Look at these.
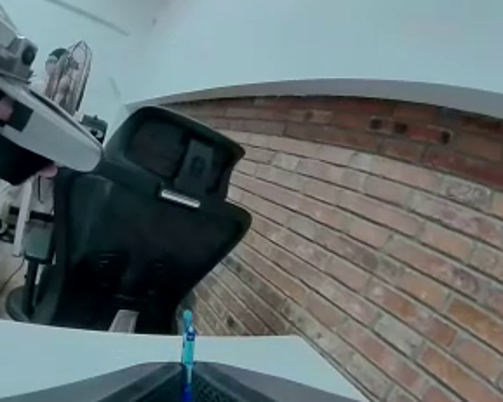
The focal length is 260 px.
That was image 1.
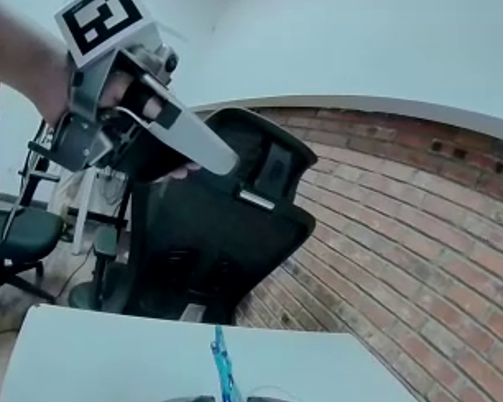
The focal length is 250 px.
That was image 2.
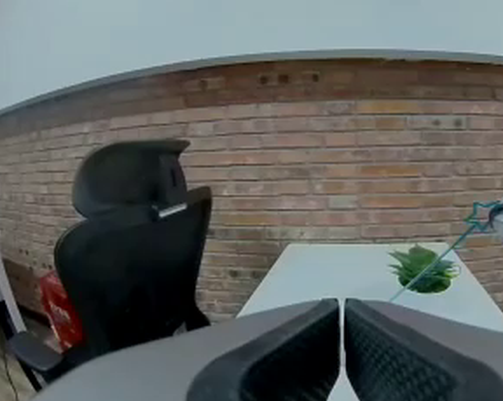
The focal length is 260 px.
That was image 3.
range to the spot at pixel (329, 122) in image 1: 879 millimetres
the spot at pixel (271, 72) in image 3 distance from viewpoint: 937 millimetres
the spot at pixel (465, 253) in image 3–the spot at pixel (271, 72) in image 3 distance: 1077 millimetres
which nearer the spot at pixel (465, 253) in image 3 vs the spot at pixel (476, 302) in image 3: The spot at pixel (476, 302) in image 3
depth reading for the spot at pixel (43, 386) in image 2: 167 millimetres
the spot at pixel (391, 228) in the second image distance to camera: 736 millimetres
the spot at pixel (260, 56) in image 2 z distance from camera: 1565 millimetres
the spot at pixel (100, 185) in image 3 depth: 604 millimetres
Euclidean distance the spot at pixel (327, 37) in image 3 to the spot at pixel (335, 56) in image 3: 77 millimetres
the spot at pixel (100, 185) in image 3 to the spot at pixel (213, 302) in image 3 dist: 837 millimetres
